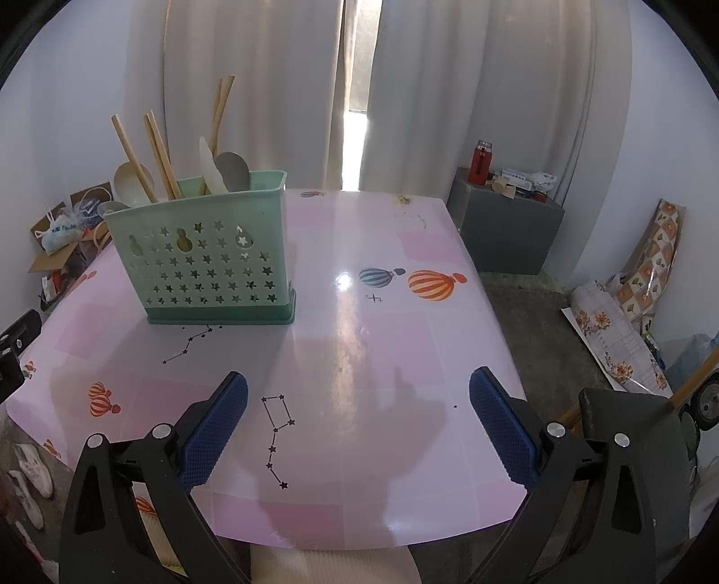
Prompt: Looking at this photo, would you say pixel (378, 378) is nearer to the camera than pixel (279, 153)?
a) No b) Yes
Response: b

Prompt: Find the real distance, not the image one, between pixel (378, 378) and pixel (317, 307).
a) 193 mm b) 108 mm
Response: b

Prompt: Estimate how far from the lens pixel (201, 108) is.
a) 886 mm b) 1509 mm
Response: a

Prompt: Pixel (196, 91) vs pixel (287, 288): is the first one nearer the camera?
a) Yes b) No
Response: b

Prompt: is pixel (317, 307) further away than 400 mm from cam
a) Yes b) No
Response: b

